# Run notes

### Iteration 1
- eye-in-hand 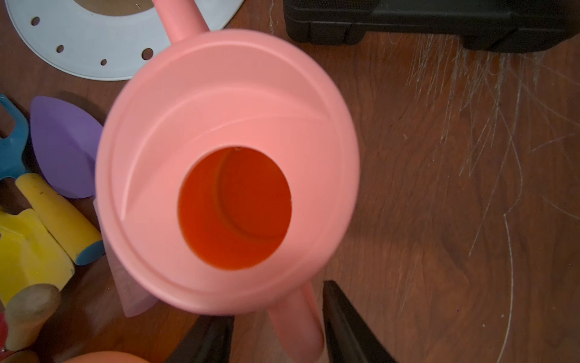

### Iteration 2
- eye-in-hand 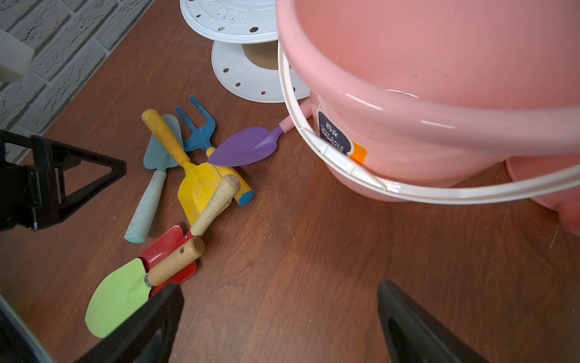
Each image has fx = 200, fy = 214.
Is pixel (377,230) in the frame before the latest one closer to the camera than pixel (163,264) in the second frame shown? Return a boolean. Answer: true
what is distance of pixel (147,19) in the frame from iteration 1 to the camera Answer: ~21.0 cm
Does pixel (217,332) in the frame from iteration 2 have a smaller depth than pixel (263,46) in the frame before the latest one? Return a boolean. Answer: false
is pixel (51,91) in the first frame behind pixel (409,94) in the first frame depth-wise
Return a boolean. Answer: true
